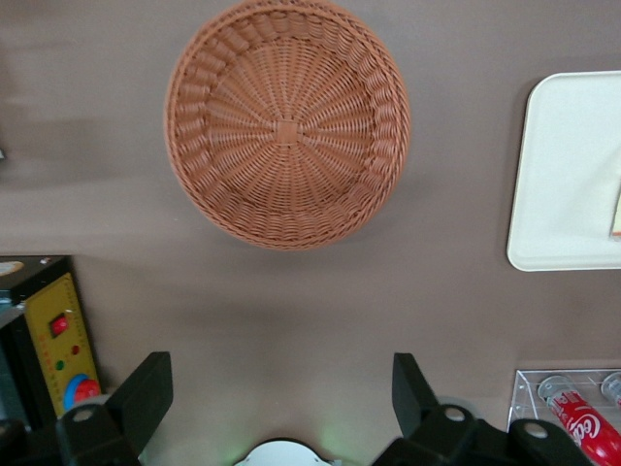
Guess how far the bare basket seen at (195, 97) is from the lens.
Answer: roughly 462 mm
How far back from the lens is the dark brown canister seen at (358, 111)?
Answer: not in the image
